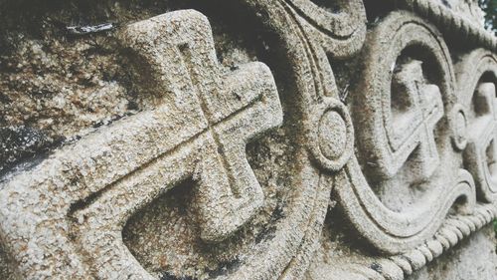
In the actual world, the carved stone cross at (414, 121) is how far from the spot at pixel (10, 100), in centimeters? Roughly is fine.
About 63 cm.
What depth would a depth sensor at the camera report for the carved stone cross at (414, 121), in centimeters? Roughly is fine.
About 108 cm.
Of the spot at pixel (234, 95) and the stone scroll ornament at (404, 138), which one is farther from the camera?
The stone scroll ornament at (404, 138).
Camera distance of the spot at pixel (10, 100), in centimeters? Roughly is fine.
About 71 cm.
